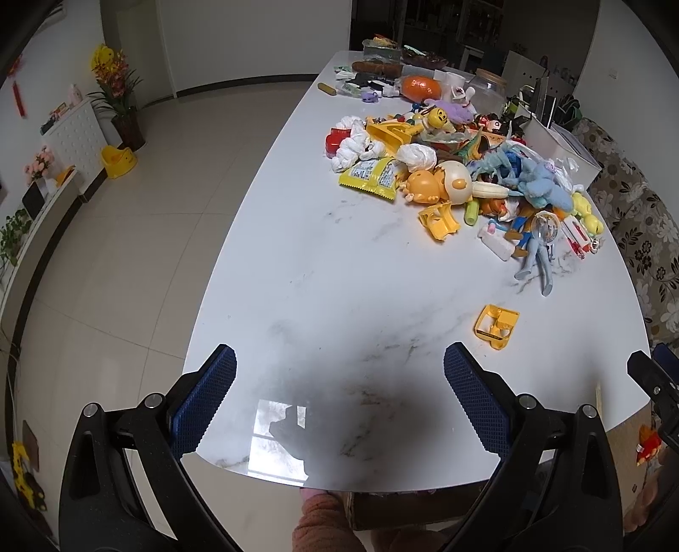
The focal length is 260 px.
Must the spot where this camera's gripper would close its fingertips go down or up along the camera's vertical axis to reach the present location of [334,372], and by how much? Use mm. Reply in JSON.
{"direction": "down", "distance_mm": 51}

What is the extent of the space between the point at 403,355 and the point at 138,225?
1.731m

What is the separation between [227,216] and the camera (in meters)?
1.301

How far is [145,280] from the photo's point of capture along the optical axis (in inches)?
42.16

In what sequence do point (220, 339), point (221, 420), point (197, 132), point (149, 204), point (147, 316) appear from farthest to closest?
point (197, 132) > point (149, 204) > point (147, 316) > point (220, 339) > point (221, 420)

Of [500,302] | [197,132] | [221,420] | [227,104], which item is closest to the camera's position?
[221,420]

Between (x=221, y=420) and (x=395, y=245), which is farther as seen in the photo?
(x=395, y=245)

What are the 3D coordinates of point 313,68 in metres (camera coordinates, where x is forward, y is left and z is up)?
(2.372, 0.338, 2.456)

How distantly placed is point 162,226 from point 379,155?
1443 mm

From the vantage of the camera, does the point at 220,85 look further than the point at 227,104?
Yes

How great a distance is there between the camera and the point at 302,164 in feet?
1.227

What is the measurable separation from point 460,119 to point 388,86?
0.238 meters

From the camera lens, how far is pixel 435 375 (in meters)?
0.223

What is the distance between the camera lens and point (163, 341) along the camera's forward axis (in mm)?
929

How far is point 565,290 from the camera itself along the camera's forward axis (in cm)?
27.9

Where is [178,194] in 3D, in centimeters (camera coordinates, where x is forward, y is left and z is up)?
(139.5, 105.8, 52.4)

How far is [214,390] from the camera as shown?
85 millimetres

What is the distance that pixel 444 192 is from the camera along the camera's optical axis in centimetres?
31.0

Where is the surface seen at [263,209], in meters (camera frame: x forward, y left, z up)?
(0.321, 0.102, 0.086)

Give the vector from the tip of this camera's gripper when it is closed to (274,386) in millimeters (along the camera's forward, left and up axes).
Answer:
(81, 60, -64)

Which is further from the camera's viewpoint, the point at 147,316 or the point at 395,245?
the point at 147,316

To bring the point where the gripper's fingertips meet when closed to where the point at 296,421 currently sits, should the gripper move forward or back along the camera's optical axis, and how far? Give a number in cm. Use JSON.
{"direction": "forward", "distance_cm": 6.6}

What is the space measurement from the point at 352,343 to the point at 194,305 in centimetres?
103.9

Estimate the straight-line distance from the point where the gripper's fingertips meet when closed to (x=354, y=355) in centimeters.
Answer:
10.9

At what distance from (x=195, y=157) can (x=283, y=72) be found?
1808mm

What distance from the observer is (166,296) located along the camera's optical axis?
103.8cm

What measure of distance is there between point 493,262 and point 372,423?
24.2cm
